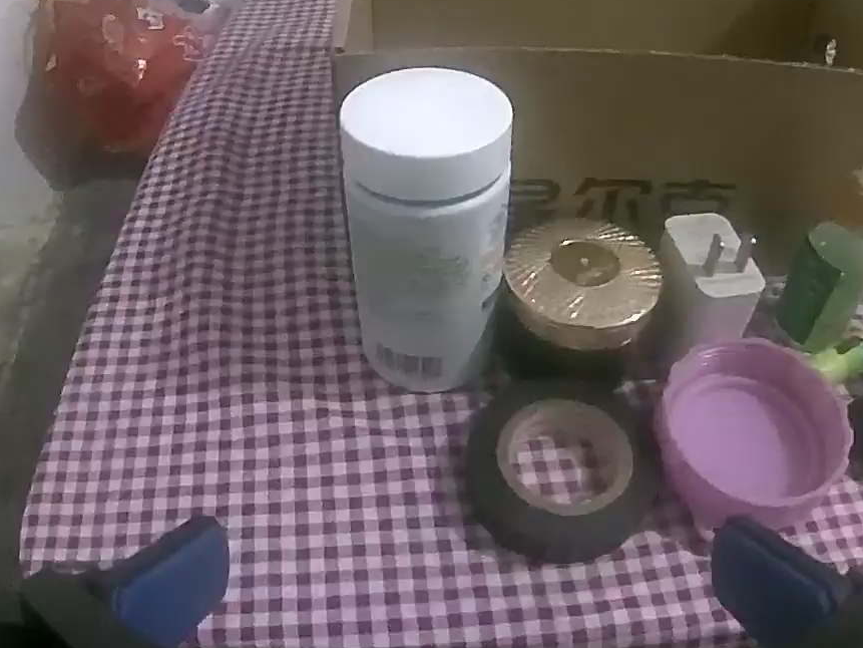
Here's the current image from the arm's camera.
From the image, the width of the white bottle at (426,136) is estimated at 5.0 cm.
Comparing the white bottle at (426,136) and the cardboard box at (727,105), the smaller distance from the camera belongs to the white bottle.
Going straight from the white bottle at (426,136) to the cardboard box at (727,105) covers 12.4 cm.
